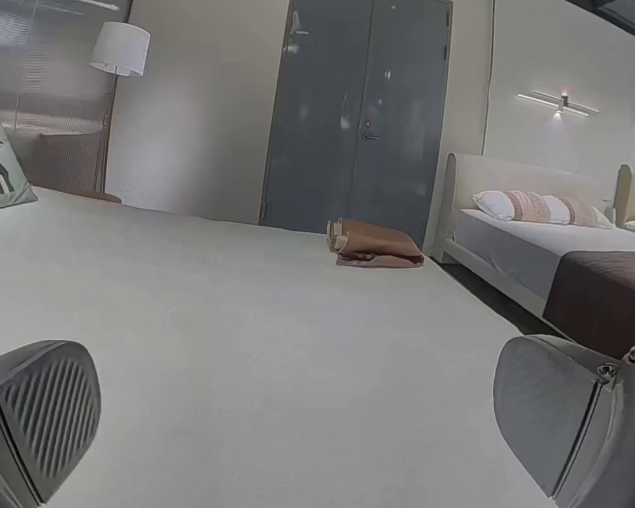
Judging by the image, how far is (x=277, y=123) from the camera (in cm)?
274.7

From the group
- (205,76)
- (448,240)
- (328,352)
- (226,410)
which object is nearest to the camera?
(226,410)

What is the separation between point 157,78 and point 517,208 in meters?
3.08

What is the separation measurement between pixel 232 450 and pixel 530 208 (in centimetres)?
284.6

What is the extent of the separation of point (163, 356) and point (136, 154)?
8.788ft

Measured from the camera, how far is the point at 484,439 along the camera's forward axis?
16.35 inches

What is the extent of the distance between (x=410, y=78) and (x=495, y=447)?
2946 mm

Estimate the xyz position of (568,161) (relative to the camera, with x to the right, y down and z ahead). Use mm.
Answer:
(2616, -800, 3080)

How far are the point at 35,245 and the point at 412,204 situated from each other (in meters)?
2.83

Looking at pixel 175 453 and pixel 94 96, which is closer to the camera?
pixel 175 453

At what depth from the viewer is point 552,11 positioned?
2594mm

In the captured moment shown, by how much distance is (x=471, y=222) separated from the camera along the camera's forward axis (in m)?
2.62

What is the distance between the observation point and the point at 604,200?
3.26m

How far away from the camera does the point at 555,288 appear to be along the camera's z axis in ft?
5.28

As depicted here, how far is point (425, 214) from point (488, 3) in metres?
2.10

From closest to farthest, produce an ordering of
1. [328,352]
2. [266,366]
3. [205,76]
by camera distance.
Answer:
[266,366] → [328,352] → [205,76]

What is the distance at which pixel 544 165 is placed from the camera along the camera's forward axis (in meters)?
3.07

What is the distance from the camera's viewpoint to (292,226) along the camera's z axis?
9.940ft

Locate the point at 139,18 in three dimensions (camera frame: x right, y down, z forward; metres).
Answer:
(-1.527, -1.908, 2.319)

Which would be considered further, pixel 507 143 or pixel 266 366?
pixel 507 143

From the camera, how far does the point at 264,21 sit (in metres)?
2.46

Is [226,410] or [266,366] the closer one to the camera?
[226,410]

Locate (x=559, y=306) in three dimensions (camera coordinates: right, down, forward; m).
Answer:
(1.189, 0.326, 1.559)
